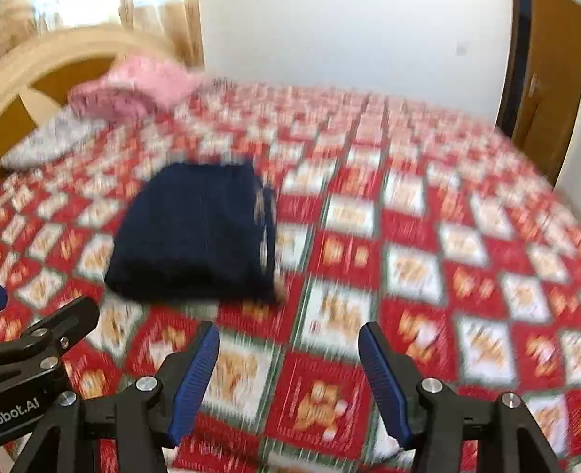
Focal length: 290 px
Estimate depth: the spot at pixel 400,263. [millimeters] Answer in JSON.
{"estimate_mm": 366}

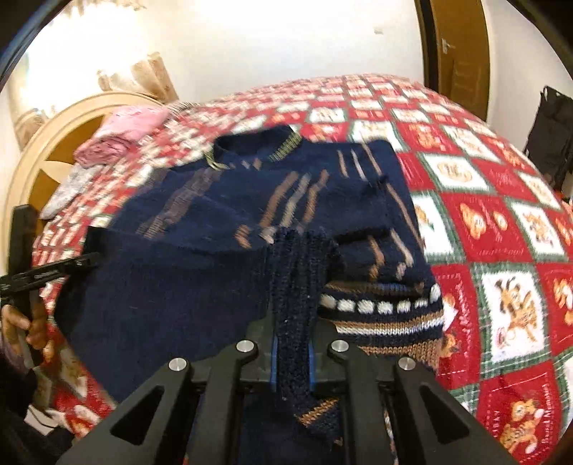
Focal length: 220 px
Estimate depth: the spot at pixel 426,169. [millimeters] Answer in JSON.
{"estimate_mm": 233}

